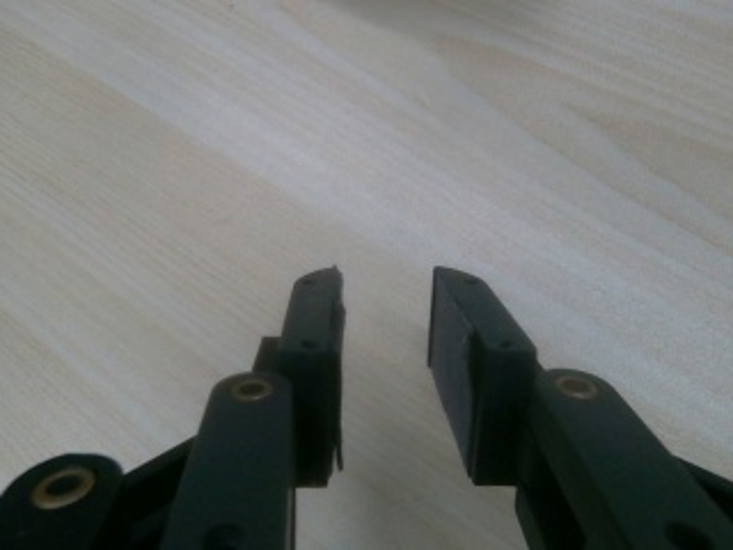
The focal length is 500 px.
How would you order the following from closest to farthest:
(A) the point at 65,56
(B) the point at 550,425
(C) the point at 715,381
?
(B) the point at 550,425
(C) the point at 715,381
(A) the point at 65,56

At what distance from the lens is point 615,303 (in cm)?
13.3

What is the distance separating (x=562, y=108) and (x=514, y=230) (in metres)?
0.038

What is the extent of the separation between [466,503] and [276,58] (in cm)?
14.3

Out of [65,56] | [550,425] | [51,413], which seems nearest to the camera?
[550,425]

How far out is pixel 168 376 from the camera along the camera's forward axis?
5.70 inches

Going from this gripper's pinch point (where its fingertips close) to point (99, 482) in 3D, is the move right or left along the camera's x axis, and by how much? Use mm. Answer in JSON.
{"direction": "left", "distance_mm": 34}

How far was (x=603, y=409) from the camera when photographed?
0.223 feet

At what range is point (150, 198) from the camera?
156 mm

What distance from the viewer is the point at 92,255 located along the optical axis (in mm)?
156

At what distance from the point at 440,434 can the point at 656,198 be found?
0.085m

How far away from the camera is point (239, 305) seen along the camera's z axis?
0.146 metres

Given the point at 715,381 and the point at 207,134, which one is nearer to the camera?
the point at 715,381

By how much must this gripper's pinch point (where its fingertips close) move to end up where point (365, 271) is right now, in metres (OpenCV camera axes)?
(-0.003, -0.010, 0.030)

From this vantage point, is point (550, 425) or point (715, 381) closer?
point (550, 425)

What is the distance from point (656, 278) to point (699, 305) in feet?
0.039

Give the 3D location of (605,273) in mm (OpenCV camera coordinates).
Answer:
(63, 0, 135)

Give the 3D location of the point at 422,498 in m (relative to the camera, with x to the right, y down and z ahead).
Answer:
(0.014, 0.058, 0.129)

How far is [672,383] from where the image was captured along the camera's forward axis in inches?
5.00

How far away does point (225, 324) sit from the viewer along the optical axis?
0.145 meters

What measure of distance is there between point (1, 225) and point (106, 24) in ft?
0.262

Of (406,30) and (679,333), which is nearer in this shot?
(679,333)

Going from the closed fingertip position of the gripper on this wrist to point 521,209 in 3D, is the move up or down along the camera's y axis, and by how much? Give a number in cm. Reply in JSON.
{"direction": "up", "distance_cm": 2.7}

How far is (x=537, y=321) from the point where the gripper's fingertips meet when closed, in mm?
47

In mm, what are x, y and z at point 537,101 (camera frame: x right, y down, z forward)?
(49, -50, 146)

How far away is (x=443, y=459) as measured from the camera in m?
0.130

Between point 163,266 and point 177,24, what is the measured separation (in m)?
0.085
